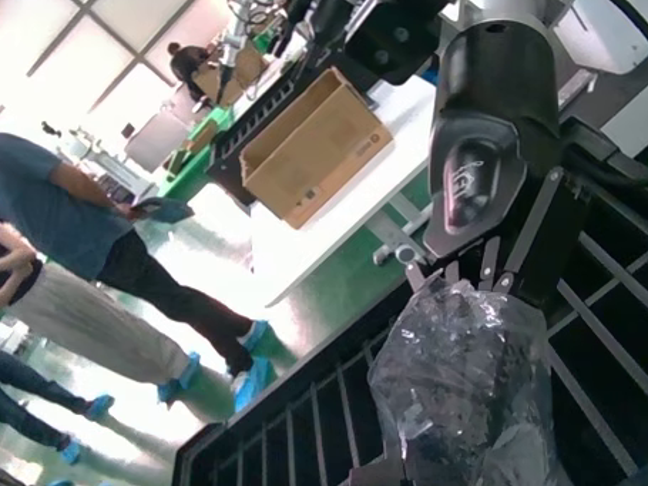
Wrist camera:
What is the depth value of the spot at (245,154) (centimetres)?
Somewhere near 133.4 cm.

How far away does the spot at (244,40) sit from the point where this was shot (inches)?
It's roughly 108.0 in from the lens.

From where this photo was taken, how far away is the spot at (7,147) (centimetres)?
194.5 cm.

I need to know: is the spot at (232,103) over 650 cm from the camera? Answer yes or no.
no

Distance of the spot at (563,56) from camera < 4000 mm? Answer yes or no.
yes

